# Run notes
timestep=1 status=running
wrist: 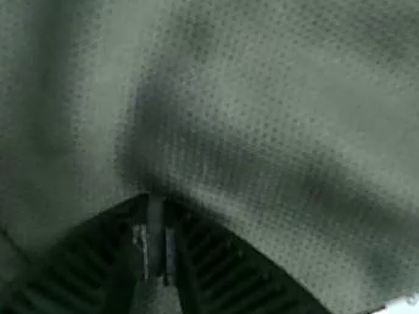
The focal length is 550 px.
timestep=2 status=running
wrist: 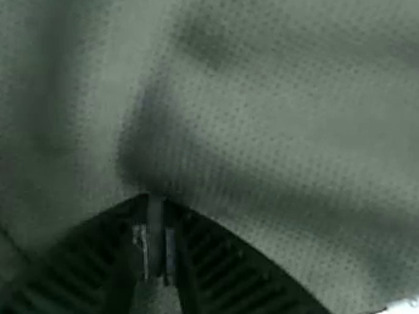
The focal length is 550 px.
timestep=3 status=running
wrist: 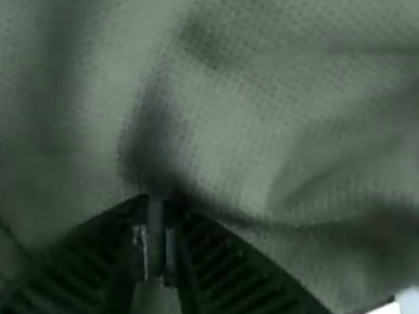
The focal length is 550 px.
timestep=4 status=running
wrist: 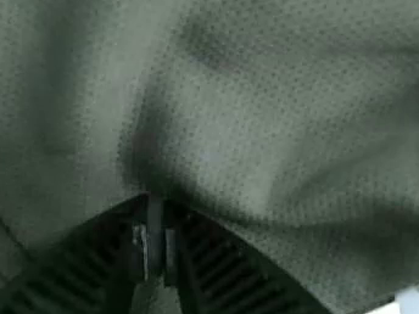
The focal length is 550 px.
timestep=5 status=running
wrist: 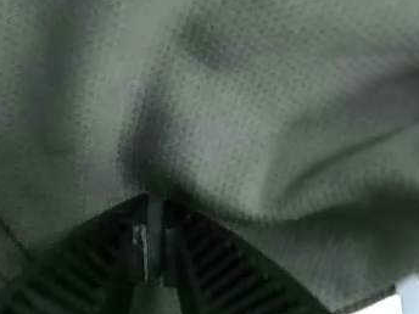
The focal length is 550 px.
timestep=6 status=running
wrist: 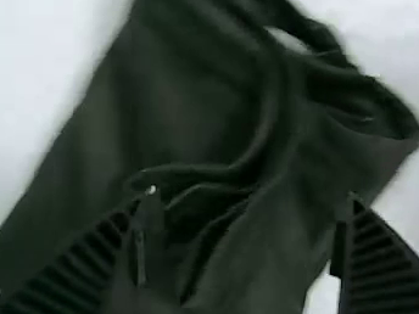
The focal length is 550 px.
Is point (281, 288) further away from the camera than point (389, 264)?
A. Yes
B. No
A.
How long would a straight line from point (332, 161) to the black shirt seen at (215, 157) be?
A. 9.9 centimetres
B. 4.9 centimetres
B.
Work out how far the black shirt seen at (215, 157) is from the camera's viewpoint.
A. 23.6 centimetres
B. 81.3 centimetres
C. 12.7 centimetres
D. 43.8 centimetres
A.
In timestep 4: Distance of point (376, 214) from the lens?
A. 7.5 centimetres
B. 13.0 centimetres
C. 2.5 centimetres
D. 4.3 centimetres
B.
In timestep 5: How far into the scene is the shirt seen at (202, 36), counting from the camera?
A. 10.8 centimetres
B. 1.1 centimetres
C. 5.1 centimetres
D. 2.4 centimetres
A.
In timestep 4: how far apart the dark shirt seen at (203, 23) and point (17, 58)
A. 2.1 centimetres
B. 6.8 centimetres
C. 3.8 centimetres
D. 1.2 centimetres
C.
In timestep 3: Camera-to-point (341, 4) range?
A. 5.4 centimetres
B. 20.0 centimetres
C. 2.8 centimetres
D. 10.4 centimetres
D.
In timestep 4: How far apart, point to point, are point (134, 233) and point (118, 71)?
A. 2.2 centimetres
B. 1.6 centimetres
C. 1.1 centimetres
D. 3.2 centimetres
D.
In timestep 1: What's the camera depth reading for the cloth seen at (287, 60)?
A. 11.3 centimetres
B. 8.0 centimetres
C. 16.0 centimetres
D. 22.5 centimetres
A.
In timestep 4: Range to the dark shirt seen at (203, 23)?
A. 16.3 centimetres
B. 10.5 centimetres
B.
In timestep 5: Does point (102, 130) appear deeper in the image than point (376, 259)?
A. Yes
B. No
B.
